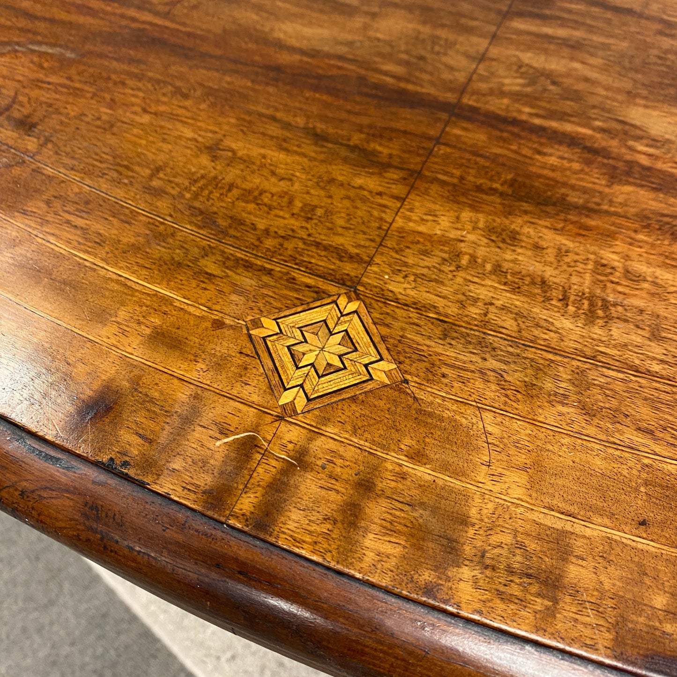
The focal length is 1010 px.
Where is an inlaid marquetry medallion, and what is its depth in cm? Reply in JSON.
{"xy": [322, 353], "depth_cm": 30.6}
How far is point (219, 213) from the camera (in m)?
0.34
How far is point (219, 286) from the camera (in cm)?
31.6
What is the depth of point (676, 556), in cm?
27.1
